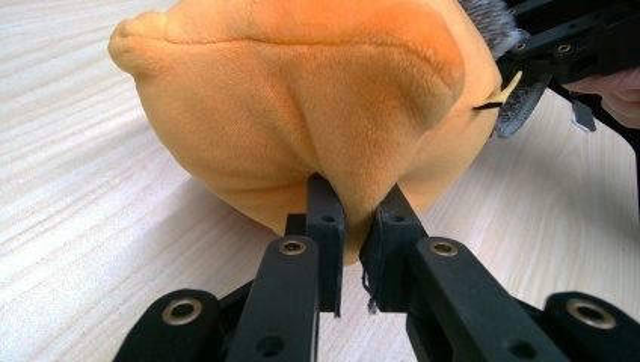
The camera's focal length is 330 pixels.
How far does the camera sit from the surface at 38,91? Roughly 6.6 inches.
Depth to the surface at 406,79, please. It's 2.8 inches away.
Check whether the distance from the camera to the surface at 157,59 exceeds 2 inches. yes
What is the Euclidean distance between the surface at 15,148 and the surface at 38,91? Estimated: 1.5 inches.
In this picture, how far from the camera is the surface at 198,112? That's 3.5 inches.
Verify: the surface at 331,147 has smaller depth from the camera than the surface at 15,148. yes
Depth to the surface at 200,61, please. Somewhere near 3.3 inches.
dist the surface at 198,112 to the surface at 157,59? Roughly 0.6 inches.
